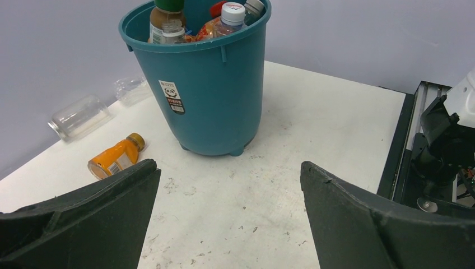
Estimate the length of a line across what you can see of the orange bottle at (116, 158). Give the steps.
Real span ~ 12.5 cm
Endpoints: (92, 174), (144, 141)
Span in the image = sqrt((144 - 92)**2 + (174 - 141)**2) = 62 px
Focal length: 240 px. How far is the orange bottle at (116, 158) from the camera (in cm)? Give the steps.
Distance = focal length * real span / span in the image = 240 * 12.5 / 62 = 48.4 cm
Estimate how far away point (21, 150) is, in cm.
56.2
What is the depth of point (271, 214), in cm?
42.9
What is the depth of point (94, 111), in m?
0.639
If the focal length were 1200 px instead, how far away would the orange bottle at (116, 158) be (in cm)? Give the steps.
Distance = focal length * real span / span in the image = 1200 * 12.5 / 62 = 241.9 cm
